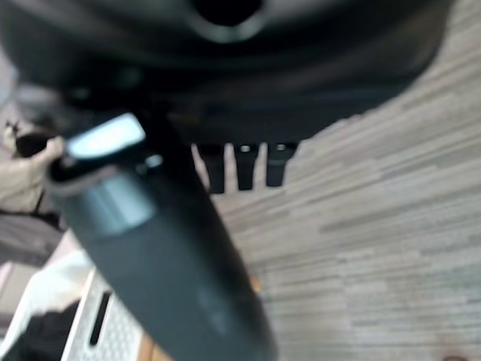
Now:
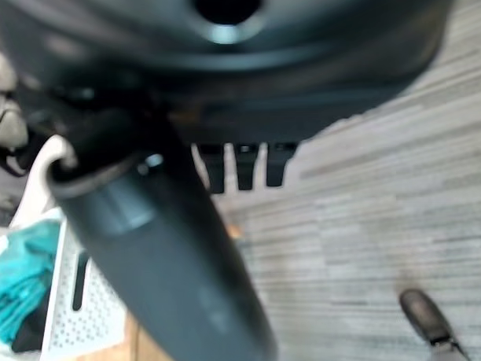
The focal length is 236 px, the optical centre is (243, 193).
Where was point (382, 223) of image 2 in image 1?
[410, 281]
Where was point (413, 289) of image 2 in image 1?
[453, 356]
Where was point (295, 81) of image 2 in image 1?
on the gripper
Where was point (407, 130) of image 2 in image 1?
[425, 188]
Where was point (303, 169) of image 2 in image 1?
[322, 224]
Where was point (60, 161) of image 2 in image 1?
on the gripper
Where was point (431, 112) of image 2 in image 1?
[447, 170]
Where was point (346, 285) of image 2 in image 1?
[376, 351]
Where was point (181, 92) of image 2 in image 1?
on the gripper
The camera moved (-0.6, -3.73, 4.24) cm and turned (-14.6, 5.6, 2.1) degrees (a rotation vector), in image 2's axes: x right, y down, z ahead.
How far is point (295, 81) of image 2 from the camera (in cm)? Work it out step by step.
In image 1: it moves with the camera, so can't triangulate
Depth: about 5.1 cm
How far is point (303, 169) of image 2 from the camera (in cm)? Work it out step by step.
In image 1: (322, 224)
Lens distortion: small
With the camera's turn undone = (322, 224) rotated by (14.6, -5.6, -2.1) degrees = (297, 161)
Parallax in y = 161 - 169 = -8 px, too small to triangulate
Depth: about 81.9 cm
